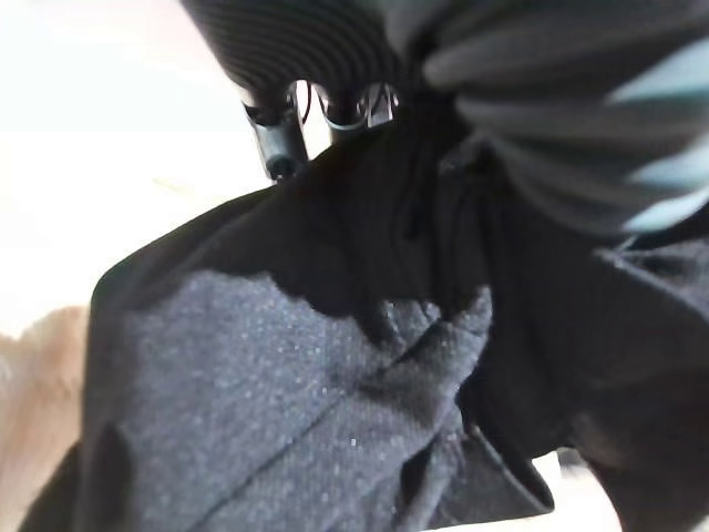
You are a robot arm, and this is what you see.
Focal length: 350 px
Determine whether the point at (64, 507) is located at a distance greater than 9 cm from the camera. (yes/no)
no
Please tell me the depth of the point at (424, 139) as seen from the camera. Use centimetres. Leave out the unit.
7.7
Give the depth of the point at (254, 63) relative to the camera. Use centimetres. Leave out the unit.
6.9
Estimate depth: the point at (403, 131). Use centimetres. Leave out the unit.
7.9
